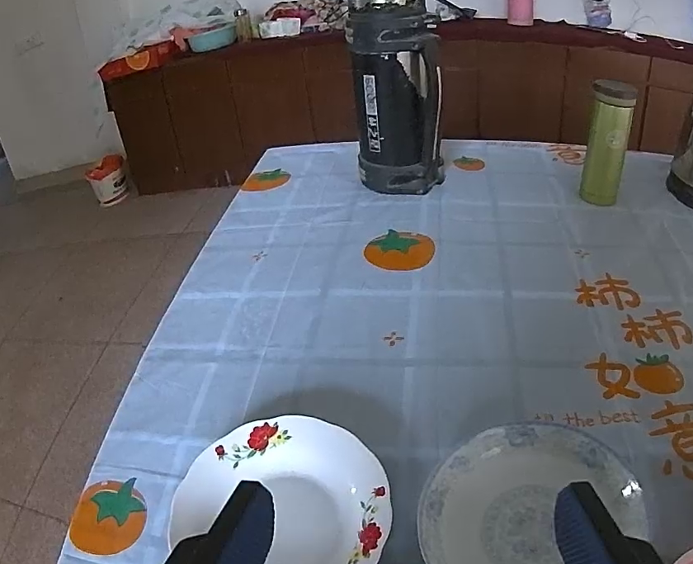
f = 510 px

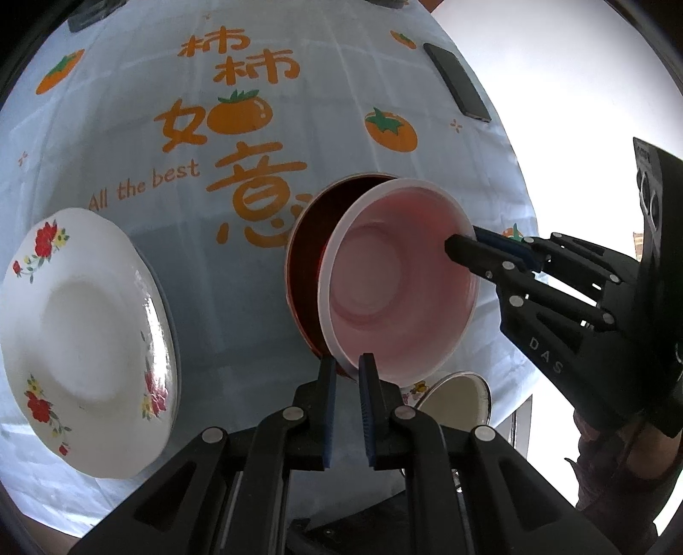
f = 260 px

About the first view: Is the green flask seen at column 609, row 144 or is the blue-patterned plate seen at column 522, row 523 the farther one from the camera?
The green flask
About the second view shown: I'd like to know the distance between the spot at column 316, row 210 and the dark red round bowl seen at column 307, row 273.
0.03 m
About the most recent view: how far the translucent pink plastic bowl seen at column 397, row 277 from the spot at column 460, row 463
0.14 m
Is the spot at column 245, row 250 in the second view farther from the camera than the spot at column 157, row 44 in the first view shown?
No
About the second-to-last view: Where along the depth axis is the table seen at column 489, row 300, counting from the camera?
0.55 m
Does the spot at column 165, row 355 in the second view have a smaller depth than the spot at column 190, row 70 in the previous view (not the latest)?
Yes
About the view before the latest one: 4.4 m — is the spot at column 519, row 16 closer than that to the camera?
Yes
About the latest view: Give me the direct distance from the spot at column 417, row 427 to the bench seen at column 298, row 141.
0.22 m
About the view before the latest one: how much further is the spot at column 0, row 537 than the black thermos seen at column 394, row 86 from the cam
0.56 m
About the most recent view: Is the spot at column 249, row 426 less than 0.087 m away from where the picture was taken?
No
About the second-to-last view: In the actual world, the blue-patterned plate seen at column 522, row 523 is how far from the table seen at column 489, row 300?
0.27 m
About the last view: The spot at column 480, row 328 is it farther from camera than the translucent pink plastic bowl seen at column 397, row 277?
Yes
